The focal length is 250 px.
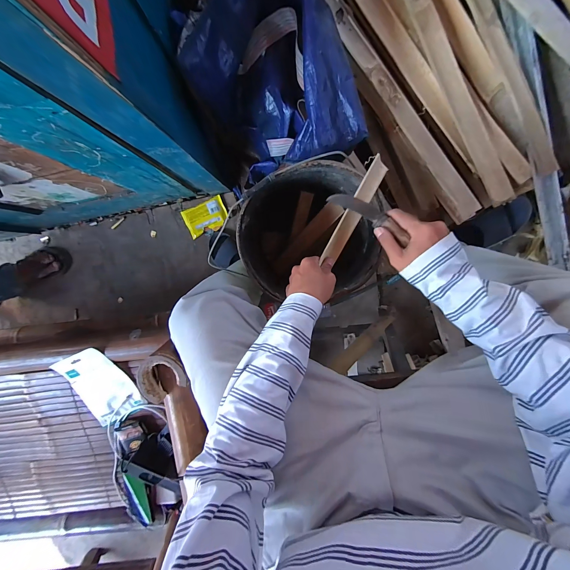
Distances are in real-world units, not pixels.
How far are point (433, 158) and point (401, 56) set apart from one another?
0.240 metres

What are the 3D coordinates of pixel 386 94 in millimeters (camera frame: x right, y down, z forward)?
(228, -429, 572)

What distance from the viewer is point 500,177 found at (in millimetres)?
579

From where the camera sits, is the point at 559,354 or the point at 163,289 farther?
the point at 163,289

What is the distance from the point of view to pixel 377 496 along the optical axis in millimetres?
323

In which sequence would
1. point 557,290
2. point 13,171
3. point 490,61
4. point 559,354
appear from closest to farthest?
point 559,354, point 557,290, point 13,171, point 490,61

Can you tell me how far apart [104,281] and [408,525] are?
101.7cm

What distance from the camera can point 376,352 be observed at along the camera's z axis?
922 millimetres

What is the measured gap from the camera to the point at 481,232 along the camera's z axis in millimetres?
649

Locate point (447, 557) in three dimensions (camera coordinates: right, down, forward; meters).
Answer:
(0.153, 0.257, 0.239)

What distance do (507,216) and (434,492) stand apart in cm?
65.0

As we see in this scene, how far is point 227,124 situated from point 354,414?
0.708 m

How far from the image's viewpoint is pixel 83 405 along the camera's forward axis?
2.070ft

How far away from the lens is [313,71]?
1.525 ft

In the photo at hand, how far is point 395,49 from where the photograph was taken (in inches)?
22.63

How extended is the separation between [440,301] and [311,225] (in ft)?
1.348

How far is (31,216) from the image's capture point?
72.3 centimetres

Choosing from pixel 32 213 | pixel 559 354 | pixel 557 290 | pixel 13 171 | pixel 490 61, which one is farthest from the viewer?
pixel 32 213

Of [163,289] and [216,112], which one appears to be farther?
[163,289]

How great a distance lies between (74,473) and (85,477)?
0.030 metres

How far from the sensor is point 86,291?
87.5 cm

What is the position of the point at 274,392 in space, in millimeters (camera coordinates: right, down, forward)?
(-14, 149, 353)

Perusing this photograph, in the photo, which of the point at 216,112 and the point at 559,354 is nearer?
the point at 559,354
